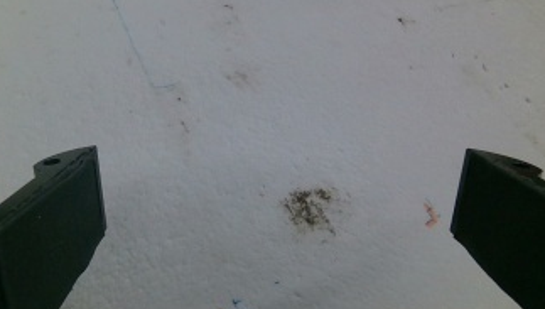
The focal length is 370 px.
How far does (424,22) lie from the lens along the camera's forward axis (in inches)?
9.83

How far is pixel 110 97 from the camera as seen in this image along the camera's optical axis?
0.516 feet

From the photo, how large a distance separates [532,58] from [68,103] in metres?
0.286

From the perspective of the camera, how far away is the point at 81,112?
15.0 cm

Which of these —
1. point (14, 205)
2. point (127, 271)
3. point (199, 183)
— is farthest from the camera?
point (199, 183)

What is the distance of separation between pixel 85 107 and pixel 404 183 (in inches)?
5.76

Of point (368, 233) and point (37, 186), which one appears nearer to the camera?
point (37, 186)

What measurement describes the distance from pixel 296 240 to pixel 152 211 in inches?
2.21

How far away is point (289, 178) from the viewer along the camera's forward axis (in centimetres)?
15.9

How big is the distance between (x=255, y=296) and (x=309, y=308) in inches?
0.78

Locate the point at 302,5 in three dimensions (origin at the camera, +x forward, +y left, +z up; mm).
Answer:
(227, -18, 92)

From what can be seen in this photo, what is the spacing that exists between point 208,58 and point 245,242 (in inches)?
3.80

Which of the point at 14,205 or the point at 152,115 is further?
the point at 152,115

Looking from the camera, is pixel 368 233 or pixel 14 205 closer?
pixel 14 205

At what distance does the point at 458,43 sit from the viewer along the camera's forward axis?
0.807 ft

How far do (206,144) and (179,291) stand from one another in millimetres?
61

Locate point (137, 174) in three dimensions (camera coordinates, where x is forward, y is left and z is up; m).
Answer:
(0.142, 0.054, -0.008)

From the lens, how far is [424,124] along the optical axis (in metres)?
0.198

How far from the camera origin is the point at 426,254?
0.157 m

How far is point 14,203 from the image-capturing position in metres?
0.059

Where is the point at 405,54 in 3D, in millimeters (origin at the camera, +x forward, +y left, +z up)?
(226, -80, 60)

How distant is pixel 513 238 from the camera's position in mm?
83

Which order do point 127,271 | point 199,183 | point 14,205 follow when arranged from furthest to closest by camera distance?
point 199,183
point 127,271
point 14,205
